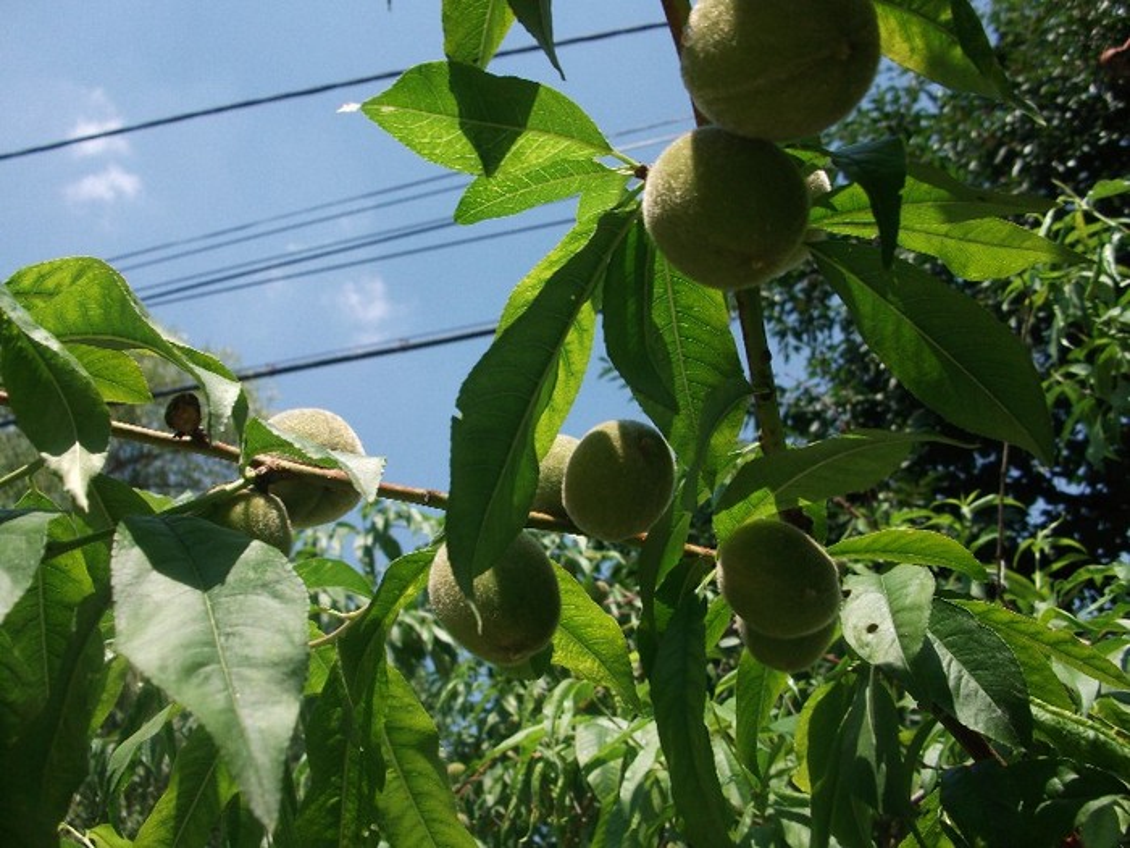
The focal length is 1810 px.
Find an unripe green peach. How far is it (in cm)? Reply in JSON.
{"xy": [725, 207], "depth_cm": 50.1}
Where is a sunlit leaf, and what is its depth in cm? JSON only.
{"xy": [218, 638], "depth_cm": 41.6}
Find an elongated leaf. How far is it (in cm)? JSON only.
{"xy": [522, 398], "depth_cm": 52.1}
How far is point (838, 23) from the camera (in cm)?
49.0
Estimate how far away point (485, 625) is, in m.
0.592
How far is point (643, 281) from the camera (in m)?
0.562
